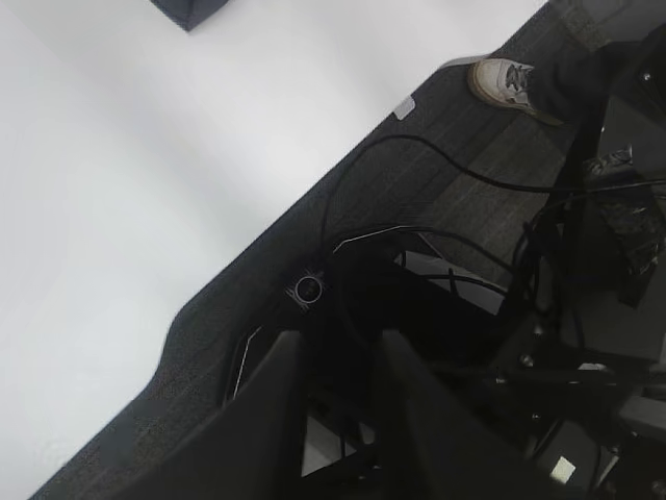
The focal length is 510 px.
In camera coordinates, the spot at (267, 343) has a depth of 104.2 centimeters.
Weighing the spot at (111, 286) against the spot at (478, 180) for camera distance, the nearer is the spot at (111, 286).
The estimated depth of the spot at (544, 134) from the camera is 134.6 centimeters.
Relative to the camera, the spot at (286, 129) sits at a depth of 43.0 centimeters.
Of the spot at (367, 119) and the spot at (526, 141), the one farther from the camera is the spot at (526, 141).
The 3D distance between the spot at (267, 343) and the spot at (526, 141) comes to 83.5 centimeters.
